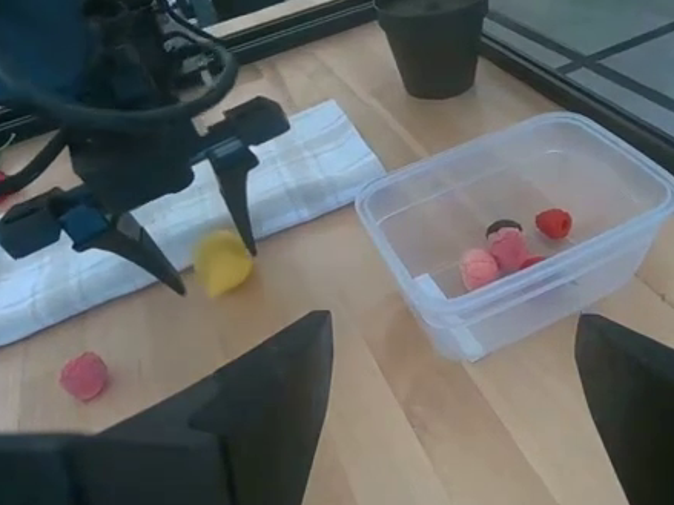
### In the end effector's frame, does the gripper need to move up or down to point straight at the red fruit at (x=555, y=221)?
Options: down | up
down

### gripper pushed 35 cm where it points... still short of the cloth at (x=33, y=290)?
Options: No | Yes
No

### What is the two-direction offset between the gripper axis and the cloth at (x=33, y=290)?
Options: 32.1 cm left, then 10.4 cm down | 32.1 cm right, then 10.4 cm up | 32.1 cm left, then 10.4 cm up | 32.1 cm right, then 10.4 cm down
32.1 cm left, then 10.4 cm down

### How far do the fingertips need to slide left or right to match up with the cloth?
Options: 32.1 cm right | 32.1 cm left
32.1 cm left

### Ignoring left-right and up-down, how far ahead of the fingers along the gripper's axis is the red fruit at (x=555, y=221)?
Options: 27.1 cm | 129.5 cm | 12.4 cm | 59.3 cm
27.1 cm

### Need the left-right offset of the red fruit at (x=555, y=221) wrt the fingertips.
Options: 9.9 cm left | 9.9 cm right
9.9 cm right

